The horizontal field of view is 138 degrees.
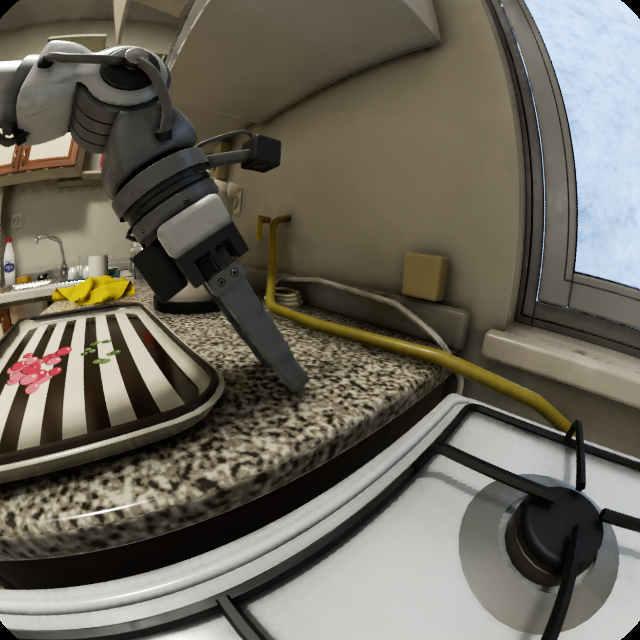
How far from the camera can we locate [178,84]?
358 millimetres

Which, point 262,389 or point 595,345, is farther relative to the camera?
point 595,345

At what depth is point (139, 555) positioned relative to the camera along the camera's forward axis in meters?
0.089

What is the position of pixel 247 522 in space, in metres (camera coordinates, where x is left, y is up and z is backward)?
(0.052, -0.145, -0.146)

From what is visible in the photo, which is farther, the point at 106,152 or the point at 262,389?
the point at 262,389

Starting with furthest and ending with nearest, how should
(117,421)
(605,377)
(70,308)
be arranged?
(70,308) > (605,377) > (117,421)

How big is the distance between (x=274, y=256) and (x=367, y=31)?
1.553ft

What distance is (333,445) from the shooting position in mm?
161

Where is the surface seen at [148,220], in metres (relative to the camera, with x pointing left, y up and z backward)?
(0.095, 0.055, -0.118)

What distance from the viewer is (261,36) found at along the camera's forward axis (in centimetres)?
25.3

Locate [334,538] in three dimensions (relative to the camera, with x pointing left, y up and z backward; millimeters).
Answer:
(-6, -94, -87)

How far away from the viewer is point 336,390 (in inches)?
8.37

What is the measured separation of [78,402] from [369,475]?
210 mm

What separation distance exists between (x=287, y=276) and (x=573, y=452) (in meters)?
0.564

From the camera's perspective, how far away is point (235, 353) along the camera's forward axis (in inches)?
10.69

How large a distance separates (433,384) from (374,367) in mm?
72

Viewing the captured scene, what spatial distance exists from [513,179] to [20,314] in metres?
1.617

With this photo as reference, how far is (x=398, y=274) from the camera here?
39.0 cm

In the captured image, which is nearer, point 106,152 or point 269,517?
point 106,152

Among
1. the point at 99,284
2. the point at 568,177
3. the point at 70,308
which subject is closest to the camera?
the point at 568,177

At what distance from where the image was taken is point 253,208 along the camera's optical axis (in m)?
0.695

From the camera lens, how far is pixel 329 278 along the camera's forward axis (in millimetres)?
503

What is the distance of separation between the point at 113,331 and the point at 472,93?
23.74 inches
